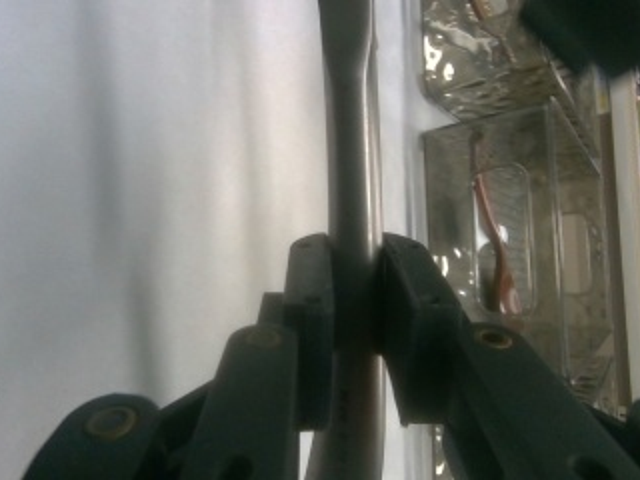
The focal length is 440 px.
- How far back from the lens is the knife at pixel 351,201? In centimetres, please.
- around 9.2 cm
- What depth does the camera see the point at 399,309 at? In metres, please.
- around 0.079 m
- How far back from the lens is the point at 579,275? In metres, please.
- around 0.442 m
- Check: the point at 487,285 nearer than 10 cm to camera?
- no
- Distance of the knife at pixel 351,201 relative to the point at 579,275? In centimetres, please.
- around 43.6 cm
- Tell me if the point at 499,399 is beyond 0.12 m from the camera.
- no
